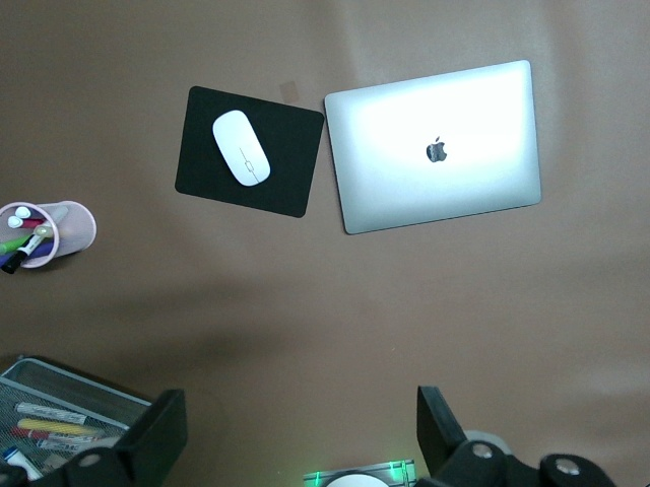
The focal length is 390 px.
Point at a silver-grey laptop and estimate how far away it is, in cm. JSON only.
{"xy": [434, 147], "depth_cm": 58.7}
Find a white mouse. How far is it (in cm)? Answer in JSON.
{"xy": [234, 132], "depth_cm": 57.5}
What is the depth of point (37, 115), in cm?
59.5
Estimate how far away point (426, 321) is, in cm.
63.7
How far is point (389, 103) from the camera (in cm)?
57.9
